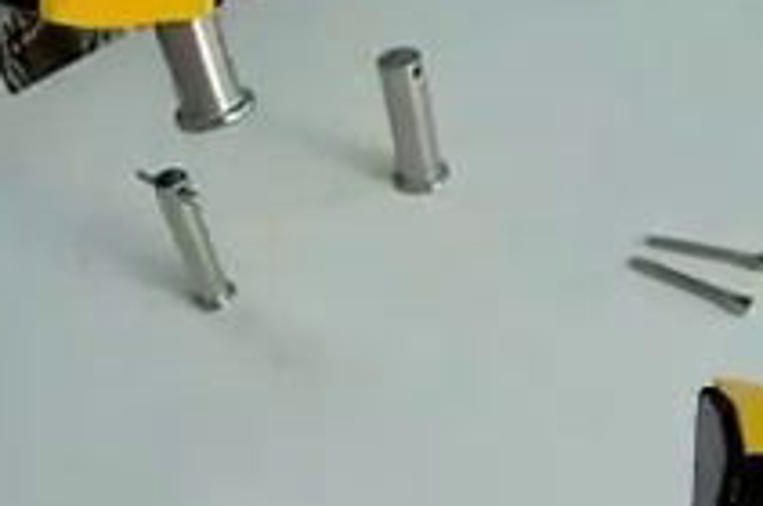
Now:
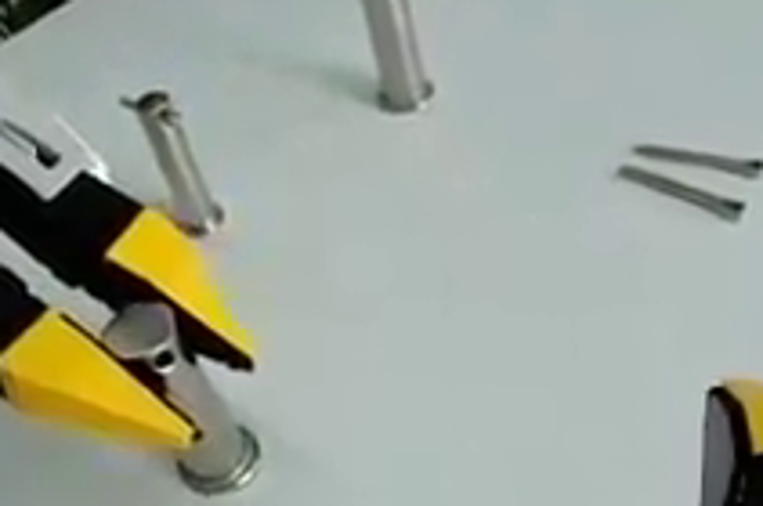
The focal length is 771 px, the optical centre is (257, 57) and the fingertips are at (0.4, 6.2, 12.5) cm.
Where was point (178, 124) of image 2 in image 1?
[195, 202]
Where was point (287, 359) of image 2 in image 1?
[297, 433]
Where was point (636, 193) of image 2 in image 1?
[645, 285]
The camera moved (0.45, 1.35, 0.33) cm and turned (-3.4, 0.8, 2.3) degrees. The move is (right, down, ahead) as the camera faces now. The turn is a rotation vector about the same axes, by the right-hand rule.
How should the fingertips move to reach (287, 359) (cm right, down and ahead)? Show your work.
In image 1: (297, 433)
Lens distortion: too large to triangulate
Depth ≈ 23.8 cm
Right of the camera ≈ 1.0 cm
Down from the camera ≈ 9.9 cm
From the fingertips = (right, down, depth) - fingertips = (1.0, 9.9, 23.8) - (0.4, 6.2, 12.5) = (0.6, 3.7, 11.3) cm
Between the fingers? no
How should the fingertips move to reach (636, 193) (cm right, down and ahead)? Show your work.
In image 1: (645, 285)
Lens distortion: too large to triangulate
Depth ≈ 25.2 cm
Right of the camera ≈ 13.7 cm
Down from the camera ≈ 5.0 cm
From the fingertips = (right, down, depth) - fingertips = (13.7, 5.0, 25.2) - (0.4, 6.2, 12.5) = (13.3, -1.2, 12.7) cm
Between the fingers? no
